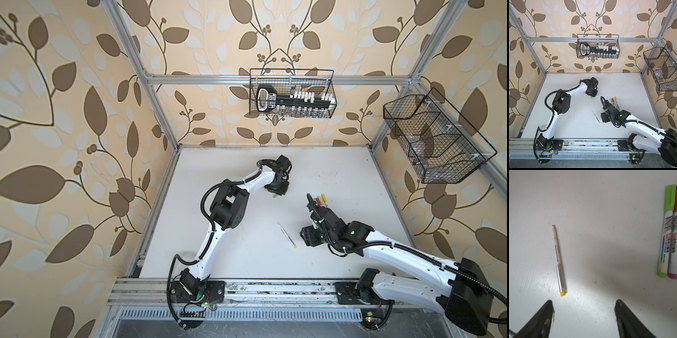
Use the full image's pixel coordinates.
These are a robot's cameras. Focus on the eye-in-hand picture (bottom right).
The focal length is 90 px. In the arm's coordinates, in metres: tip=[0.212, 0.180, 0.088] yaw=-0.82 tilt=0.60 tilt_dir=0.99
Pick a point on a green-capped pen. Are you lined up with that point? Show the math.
Green-capped pen: pixel (667, 231)
Where the gripper would land if lowered vertically: (589, 287)
Error right in the picture ~ 0.132 m
Error up in the picture ~ 0.092 m
Picture right, in the arm's axes = (cos(yaw), sin(yaw)) = (cos(-0.82), sin(-0.82)) = (0.682, -0.731)
Picture up, in the arm's axes = (-sin(yaw), cos(yaw)) = (0.731, 0.682)
Move = error right * picture right + error up * picture up = 0.132 * (0.682, -0.731) + 0.092 * (0.731, 0.682) = (0.157, -0.034) m
Goal = tip + move = (0.212, 0.180) + (0.157, -0.034) = (0.369, 0.146) m
Length of the move = sqrt(0.157**2 + (-0.034)**2) = 0.161 m
Lined up (within 0.02 m)? 0.161 >= 0.02, so no
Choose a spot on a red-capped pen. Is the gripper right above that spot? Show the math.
Red-capped pen: pixel (676, 235)
Where the gripper would land if lowered vertically: (589, 287)
Error right in the picture ~ 0.147 m
Error up in the picture ~ 0.086 m
Picture right, in the arm's axes = (cos(yaw), sin(yaw)) = (cos(-0.82), sin(-0.82)) = (0.682, -0.731)
Picture up, in the arm's axes = (-sin(yaw), cos(yaw)) = (0.731, 0.682)
Move = error right * picture right + error up * picture up = 0.147 * (0.682, -0.731) + 0.086 * (0.731, 0.682) = (0.163, -0.049) m
Goal = tip + move = (0.212, 0.180) + (0.163, -0.049) = (0.375, 0.131) m
Length of the move = sqrt(0.163**2 + (-0.049)**2) = 0.170 m
Lined up (within 0.02 m)? 0.170 >= 0.02, so no
